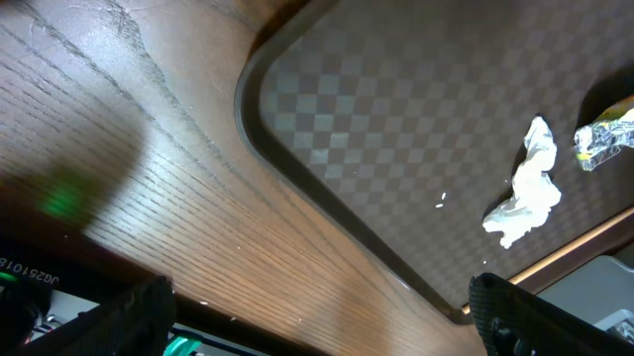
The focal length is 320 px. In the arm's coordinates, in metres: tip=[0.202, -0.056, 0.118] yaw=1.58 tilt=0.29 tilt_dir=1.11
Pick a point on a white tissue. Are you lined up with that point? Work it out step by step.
White tissue: at (520, 214)
Where the gripper would land: (264, 122)
Offset right in the picture ≈ 0.219 m
Offset up in the picture ≈ -0.104 m
Picture right, in the arm's axes = (cos(yaw), sin(yaw)) = (cos(1.58), sin(1.58)) = (-0.009, 1.000)
Picture up, in the arm's axes = (-sin(yaw), cos(yaw)) = (-1.000, -0.009)
Move = offset right · picture right + offset up · picture up = 0.219 · (-0.009, 1.000) + (-0.104) · (-1.000, -0.009) = (0.102, 0.220) m
Target = tip + move = (0.202, -0.056) + (0.102, 0.220) = (0.304, 0.164) m
Distance to move = √(0.102² + 0.220²) = 0.242 m
Lined up (within 0.02 m)? 0.242 ≥ 0.02, so no
